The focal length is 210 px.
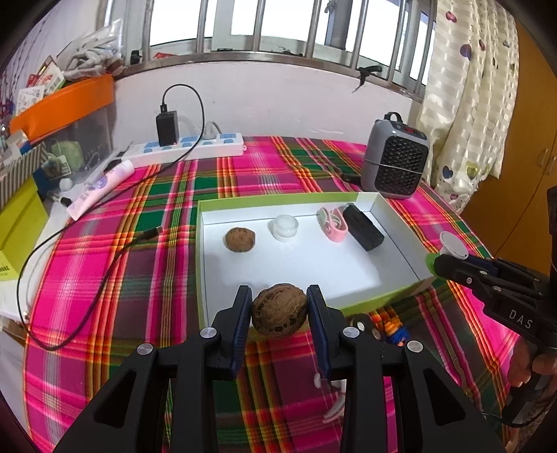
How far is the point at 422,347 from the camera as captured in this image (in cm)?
6.1

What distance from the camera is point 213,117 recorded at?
469 mm

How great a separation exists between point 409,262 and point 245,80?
519 millimetres

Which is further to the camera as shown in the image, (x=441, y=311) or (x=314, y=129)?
(x=314, y=129)

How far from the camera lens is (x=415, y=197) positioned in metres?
0.372

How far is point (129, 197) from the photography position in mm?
270

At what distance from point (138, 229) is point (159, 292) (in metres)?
0.102

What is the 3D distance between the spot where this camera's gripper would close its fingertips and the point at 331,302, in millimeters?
82

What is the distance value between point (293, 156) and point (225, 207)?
24.3 centimetres

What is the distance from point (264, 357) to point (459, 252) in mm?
179

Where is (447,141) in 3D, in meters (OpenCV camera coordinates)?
(0.599, -0.337, 0.529)

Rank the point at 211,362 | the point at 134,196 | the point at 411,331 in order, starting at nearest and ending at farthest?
1. the point at 211,362
2. the point at 411,331
3. the point at 134,196

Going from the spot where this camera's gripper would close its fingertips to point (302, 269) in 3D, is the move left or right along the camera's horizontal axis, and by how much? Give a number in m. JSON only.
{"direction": "right", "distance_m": 0.024}

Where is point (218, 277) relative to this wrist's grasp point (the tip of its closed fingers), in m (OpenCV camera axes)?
(-0.056, 0.003, 0.065)

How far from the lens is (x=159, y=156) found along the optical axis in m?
0.343

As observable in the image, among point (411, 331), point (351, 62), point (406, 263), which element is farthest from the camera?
point (351, 62)

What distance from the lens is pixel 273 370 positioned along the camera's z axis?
0.142m

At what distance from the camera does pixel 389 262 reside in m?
0.232

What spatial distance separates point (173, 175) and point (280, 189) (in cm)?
18.6

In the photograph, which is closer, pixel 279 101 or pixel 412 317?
pixel 412 317

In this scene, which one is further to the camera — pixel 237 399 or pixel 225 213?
pixel 225 213

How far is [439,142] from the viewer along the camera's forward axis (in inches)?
21.63

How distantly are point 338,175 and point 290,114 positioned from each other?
0.263 m

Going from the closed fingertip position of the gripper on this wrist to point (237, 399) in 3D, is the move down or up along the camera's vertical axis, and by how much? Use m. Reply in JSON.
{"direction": "down", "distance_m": 0.084}

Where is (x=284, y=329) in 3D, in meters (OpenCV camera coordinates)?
(0.003, 0.047, 0.102)

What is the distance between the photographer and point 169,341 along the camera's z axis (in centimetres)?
14.6

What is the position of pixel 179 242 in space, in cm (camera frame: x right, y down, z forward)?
(-11.0, 0.6, 22.0)
